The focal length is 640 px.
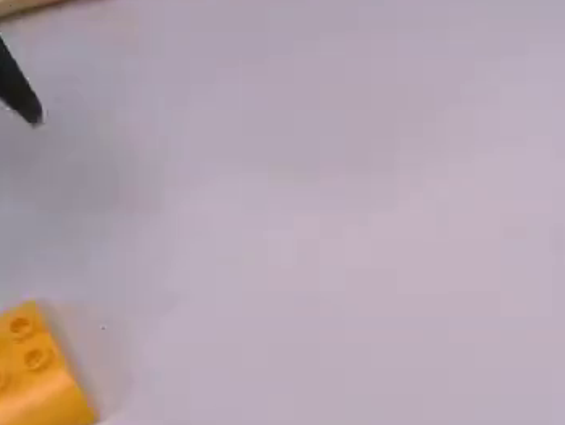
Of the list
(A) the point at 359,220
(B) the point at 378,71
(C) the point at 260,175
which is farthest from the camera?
(B) the point at 378,71

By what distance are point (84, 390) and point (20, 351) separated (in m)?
0.029

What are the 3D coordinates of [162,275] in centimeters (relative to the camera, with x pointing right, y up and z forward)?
(-5.3, -2.8, 29.1)

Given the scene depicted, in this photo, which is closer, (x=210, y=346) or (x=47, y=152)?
(x=210, y=346)

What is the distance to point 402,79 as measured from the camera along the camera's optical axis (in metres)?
0.370

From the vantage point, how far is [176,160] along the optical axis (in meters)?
0.338

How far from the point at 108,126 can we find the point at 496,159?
0.677ft

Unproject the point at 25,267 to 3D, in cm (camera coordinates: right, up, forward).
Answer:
(-11.4, -2.5, 30.0)

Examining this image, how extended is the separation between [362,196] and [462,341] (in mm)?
92

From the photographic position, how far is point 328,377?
0.825 ft

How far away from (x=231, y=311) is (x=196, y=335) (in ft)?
0.059

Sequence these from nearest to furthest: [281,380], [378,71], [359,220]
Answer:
[281,380], [359,220], [378,71]

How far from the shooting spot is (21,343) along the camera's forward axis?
24.9 centimetres

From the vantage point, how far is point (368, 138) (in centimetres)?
34.0

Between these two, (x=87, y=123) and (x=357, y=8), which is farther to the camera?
(x=357, y=8)

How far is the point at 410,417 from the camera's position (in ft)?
0.777

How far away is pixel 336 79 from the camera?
37.3 cm

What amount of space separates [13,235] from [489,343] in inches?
8.76

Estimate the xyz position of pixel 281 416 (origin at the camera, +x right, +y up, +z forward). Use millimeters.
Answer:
(0, -79, 242)

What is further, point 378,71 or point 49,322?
point 378,71

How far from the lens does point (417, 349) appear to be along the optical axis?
0.256 metres

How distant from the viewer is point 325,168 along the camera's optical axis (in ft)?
1.076

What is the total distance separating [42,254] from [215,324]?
9.0 centimetres
